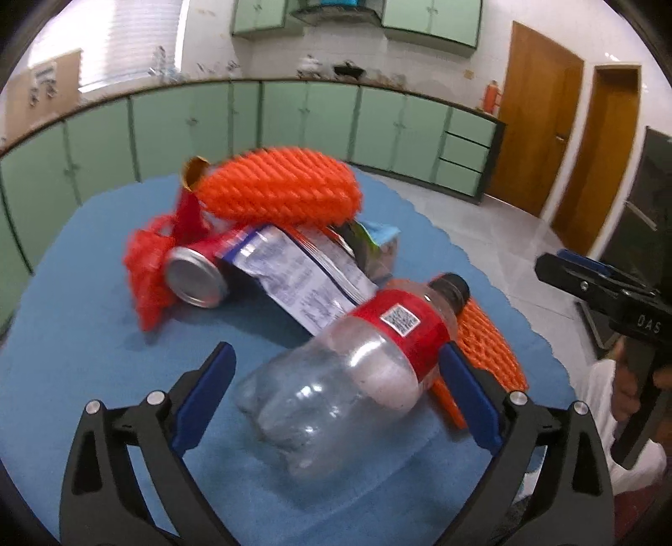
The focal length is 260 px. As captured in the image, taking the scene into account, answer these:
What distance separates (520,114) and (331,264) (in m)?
2.80

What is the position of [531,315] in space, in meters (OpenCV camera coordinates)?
(0.928, 0.189, 0.972)

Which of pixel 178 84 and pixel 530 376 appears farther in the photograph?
pixel 178 84

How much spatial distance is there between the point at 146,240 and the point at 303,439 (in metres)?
0.17

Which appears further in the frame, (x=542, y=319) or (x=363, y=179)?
(x=542, y=319)

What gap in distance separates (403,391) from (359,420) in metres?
0.02

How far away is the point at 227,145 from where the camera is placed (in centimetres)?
180.2

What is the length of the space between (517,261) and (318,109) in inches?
75.58

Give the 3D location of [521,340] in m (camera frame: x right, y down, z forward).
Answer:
(0.168, 0.060, 0.187)

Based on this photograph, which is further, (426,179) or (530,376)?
(426,179)

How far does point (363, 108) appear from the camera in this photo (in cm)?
176.0

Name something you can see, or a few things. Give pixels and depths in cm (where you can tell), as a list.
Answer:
- red mesh bag [147,269]
- can [195,281]: 16.1 cm
- blue mat [84,336]
- rolled orange foam net [276,189]
- snack wrapper [293,273]: 16.9 cm
- clear plastic bottle [336,390]

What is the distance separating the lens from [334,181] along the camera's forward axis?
168 mm

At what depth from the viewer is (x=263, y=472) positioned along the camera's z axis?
100 mm

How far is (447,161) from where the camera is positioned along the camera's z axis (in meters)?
1.80

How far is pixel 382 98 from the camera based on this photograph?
5.444 ft

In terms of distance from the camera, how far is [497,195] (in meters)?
2.25

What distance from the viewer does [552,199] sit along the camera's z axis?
1987 mm
